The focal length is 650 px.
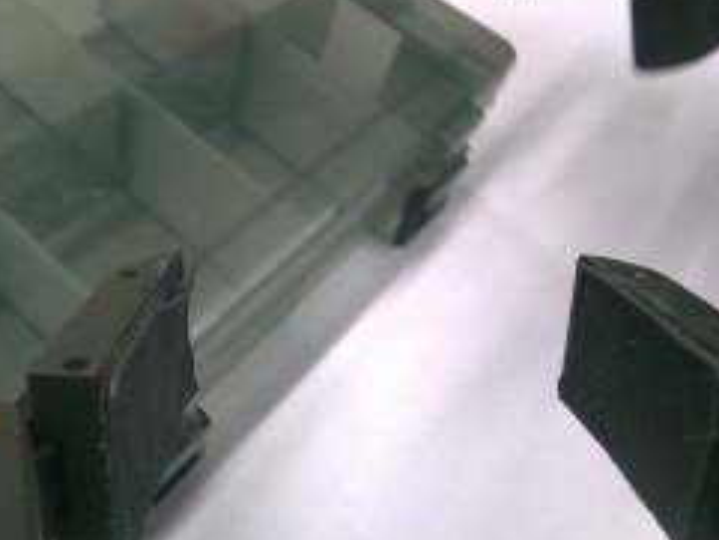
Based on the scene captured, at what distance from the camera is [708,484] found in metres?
0.074

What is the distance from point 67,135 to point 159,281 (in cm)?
12.6

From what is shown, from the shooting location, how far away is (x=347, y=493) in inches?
6.36

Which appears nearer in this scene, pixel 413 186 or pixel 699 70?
pixel 413 186

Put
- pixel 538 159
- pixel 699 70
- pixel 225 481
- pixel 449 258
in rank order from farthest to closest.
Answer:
pixel 699 70, pixel 538 159, pixel 449 258, pixel 225 481

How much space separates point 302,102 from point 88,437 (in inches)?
5.86

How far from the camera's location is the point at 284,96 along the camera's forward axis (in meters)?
0.202

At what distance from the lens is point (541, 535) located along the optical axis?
0.561ft

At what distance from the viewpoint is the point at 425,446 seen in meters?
0.176

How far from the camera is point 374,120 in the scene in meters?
0.175

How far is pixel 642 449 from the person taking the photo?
85 mm

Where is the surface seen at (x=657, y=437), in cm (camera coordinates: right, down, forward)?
(3.7, 2.1, 8.2)

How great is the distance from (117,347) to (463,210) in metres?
0.174

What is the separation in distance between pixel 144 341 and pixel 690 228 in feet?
0.794

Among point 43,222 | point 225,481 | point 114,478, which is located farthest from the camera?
point 43,222

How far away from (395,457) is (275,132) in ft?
0.361

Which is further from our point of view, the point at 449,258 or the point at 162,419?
the point at 449,258

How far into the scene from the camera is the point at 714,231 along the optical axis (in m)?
0.267

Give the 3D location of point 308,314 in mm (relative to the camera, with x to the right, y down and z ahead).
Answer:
(-15, 13, 188)

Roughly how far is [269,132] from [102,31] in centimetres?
7.5

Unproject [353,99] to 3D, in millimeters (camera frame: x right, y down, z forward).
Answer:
(-2, -49, 187)

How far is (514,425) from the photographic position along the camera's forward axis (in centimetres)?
18.8

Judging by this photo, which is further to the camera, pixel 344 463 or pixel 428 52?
pixel 428 52
